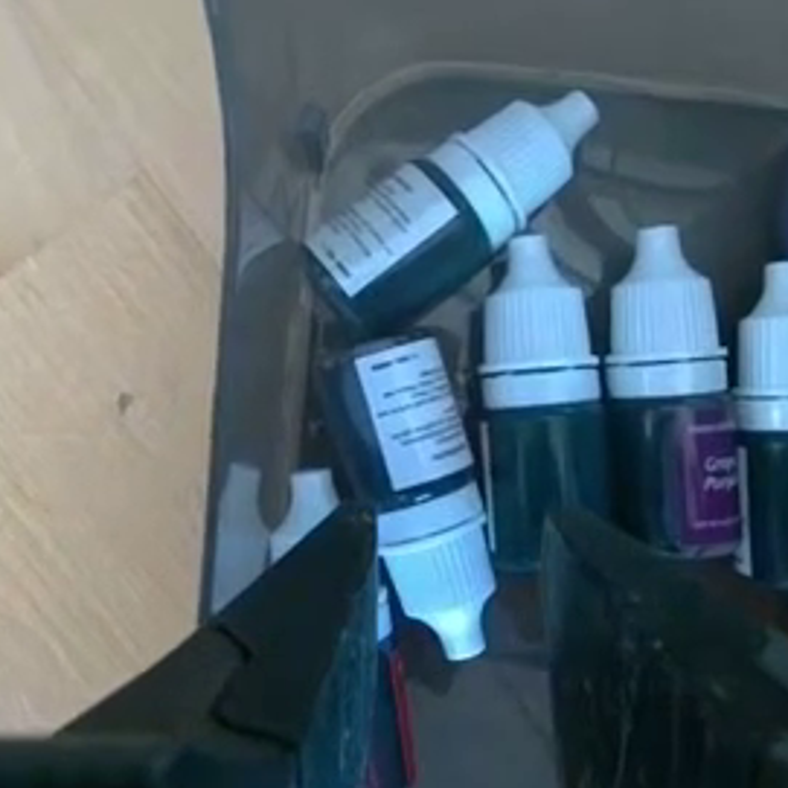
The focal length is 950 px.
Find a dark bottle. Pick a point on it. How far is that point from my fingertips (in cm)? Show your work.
Where the fingertips would meet: at (468, 562), depth ≈ 10.9 cm
Dark bottle: at (408, 245), depth ≈ 13.4 cm
Ahead = object depth − fingertip depth = 13.4 − 10.9 = 2.5 cm
Right of the fingertips ≈ -0.6 cm
Down from the fingertips ≈ -4.0 cm
Distance = √(ahead² + right² + down²) = √(2.5² + (-0.6)² + (-4.0)²) = 4.8 cm
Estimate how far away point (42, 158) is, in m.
0.151
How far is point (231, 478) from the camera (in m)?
0.153
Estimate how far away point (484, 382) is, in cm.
14.6
